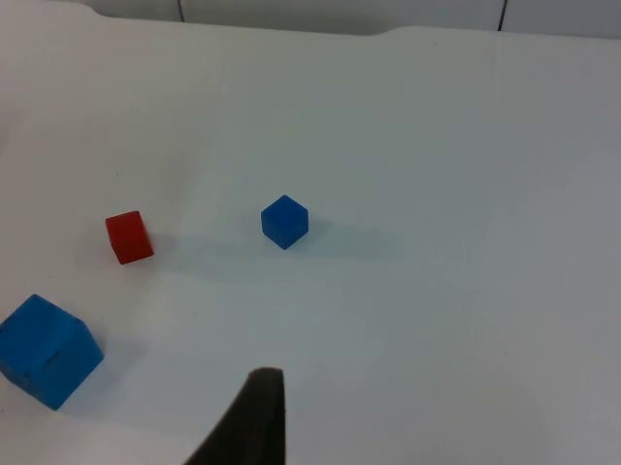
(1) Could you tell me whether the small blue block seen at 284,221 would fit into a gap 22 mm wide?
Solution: nope
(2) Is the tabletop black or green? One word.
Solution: White
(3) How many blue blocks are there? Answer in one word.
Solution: Two
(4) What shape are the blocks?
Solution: The blocks are cubes.
